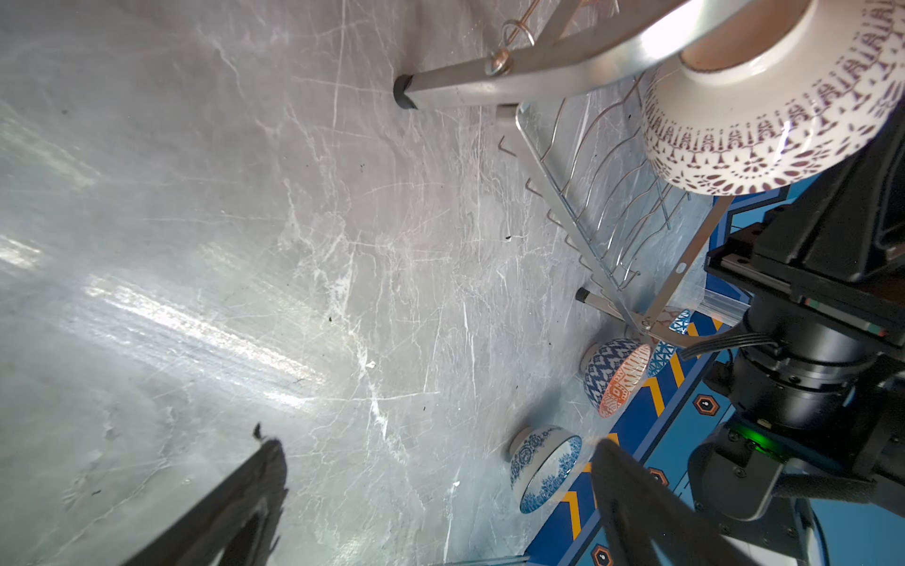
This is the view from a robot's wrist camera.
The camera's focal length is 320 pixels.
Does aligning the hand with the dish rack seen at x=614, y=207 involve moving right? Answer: Yes
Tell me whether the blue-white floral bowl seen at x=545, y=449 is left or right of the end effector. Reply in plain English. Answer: The side of the gripper that the blue-white floral bowl seen at x=545, y=449 is on is the right.
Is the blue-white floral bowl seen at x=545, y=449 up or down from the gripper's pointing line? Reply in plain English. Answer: To aim directly at the blue-white floral bowl seen at x=545, y=449, the end effector must shift, in its own frame, down.
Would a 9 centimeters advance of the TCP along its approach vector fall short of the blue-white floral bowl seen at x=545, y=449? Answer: Yes
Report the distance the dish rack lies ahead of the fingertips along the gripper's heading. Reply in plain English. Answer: Along the gripper's pointing direction, the dish rack lies ahead of the fingertips by 29.5 centimeters.
